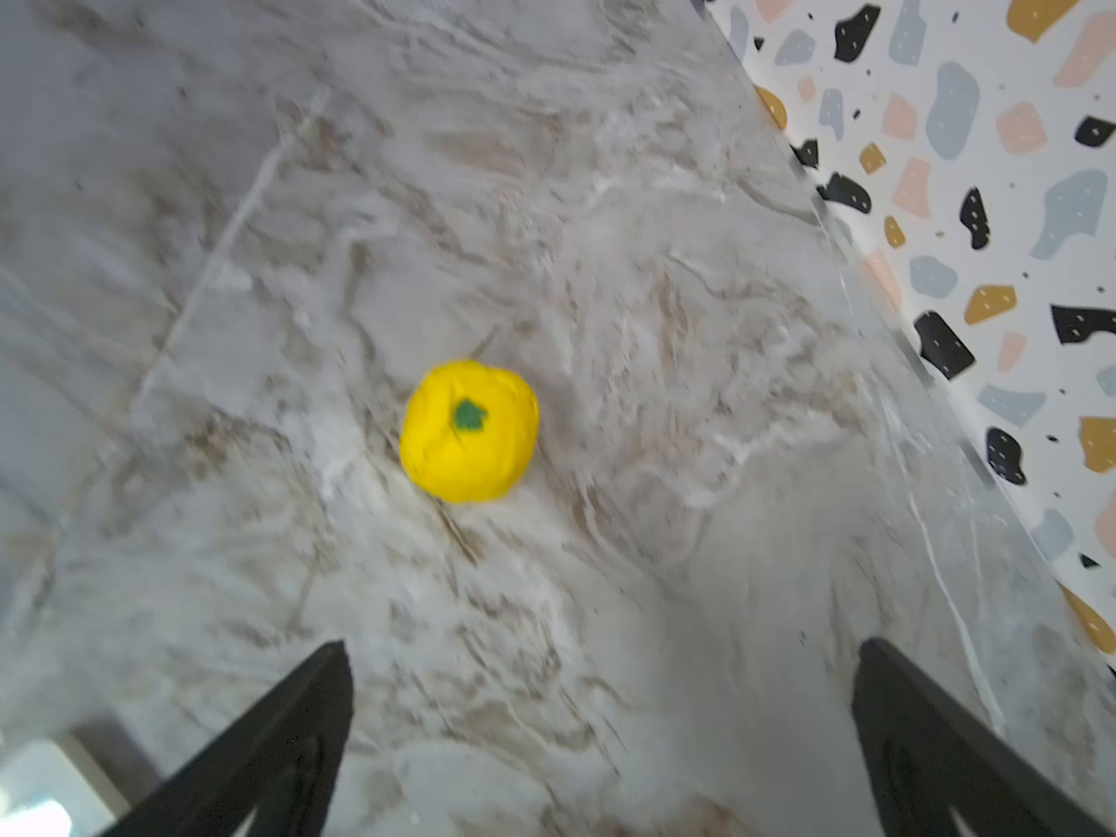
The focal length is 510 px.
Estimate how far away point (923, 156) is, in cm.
40.6
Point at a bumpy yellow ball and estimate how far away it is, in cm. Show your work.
Pixel: (472, 422)
Endpoints: (405, 419), (534, 447)
Apparent size = sqrt((534 - 405)^2 + (447 - 419)^2) = 132 px
True size ≈ 5.6 cm
Depth = focal length * true size / apparent size = 510 * 5.6 / 132 = 21.6 cm
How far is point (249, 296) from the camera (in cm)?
26.6
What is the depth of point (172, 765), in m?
0.201
